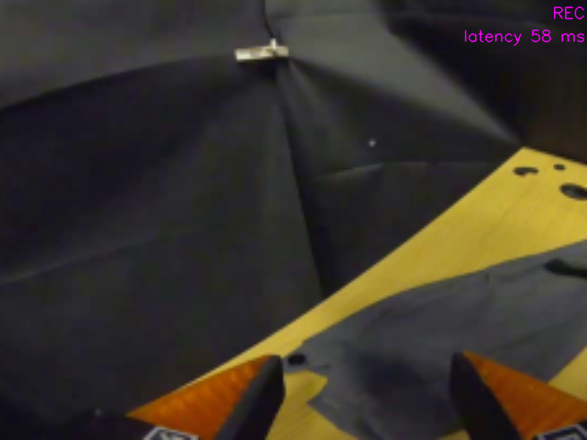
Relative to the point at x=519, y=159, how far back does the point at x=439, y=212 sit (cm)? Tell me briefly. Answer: by 14.2 centimetres
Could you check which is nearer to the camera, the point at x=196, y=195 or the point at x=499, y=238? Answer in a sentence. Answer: I'd say the point at x=499, y=238.
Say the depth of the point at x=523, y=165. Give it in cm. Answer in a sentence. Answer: It's 52.5 centimetres away.
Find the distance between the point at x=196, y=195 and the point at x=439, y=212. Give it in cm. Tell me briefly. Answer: Around 49.5 centimetres, point to point.
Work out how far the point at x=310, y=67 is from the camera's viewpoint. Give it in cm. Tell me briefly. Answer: 58.5 centimetres, roughly.
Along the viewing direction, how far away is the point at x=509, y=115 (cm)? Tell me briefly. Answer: 54.3 centimetres.
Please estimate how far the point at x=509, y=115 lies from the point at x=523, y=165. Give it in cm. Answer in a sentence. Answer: That's roughly 11.9 centimetres.
